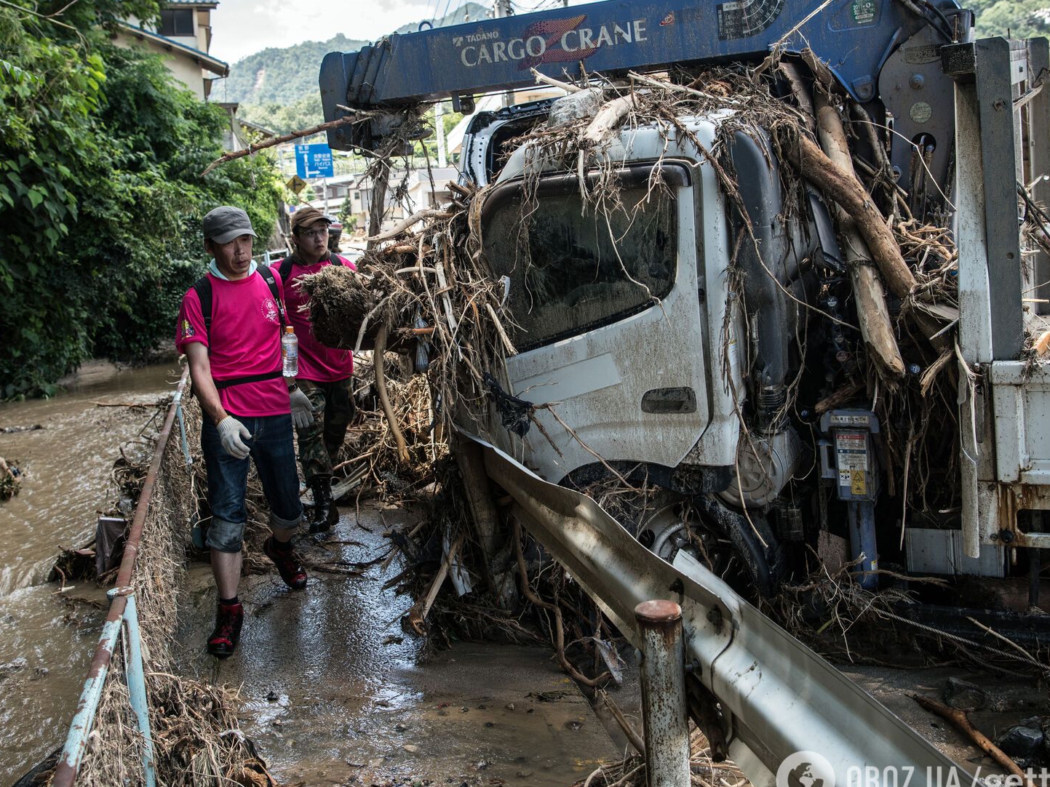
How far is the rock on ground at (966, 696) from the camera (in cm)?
372.3
